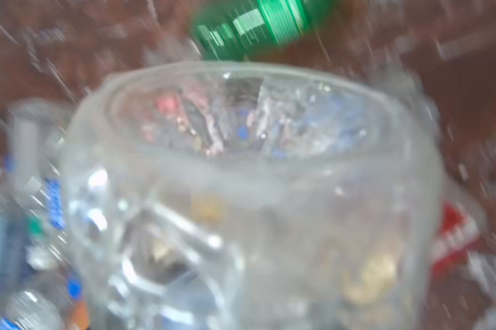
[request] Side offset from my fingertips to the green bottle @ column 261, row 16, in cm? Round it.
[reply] 4 cm right
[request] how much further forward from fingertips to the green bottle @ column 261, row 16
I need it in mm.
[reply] 223 mm
